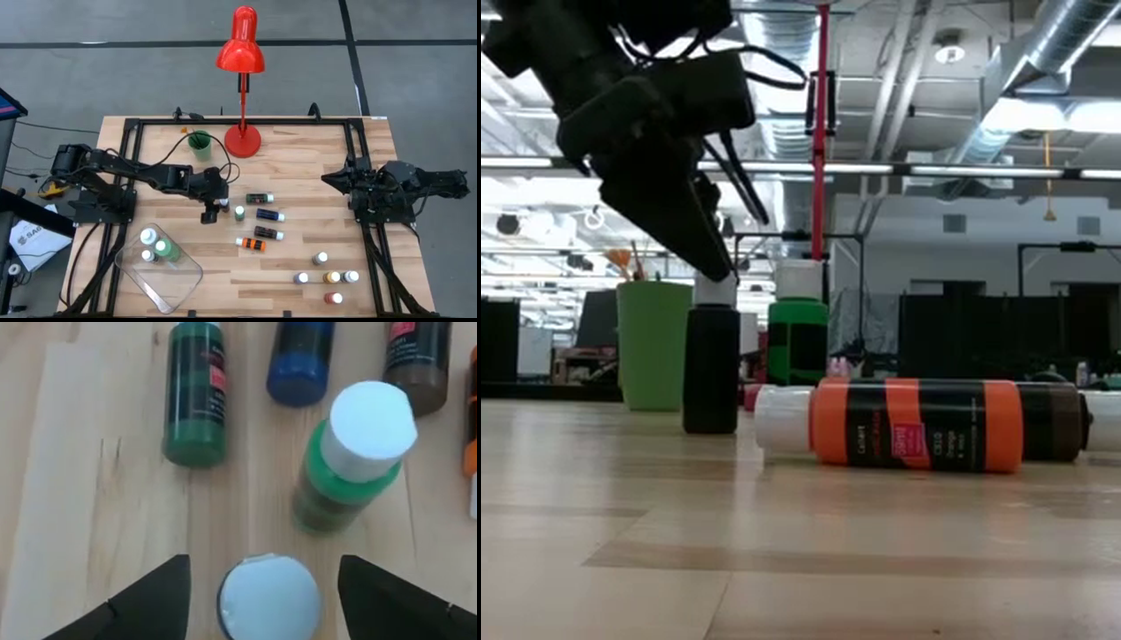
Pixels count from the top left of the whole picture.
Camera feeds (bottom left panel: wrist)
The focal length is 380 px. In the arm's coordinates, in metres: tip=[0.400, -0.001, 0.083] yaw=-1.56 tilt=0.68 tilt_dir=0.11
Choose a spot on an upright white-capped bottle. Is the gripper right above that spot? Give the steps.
Upright white-capped bottle: pixel (269, 606)
Spot straight below the gripper: (273, 569)
Error right in the image ≈ -0.001 m
Error up in the image ≈ -0.010 m
Image right, in the arm's axes = (cos(yaw), sin(yaw)) = (cos(-1.56), sin(-1.56)) = (0.011, -1.000)
Image up, in the arm's axes = (-sin(yaw), cos(yaw)) = (1.000, 0.011)
Move = error right × image right + error up × image up = -0.001 × (0.011, -1.000) + (-0.010) × (1.000, 0.011) = (-0.010, 0.001) m
Goal = tip + move = (0.400, -0.001) + (-0.010, 0.001) = (0.390, 0.000) m
Length of the move = √((-0.010)² + 0.001²) = 0.010 m
Lined up (within 0.02 m)? 0.010 < 0.02, so yes
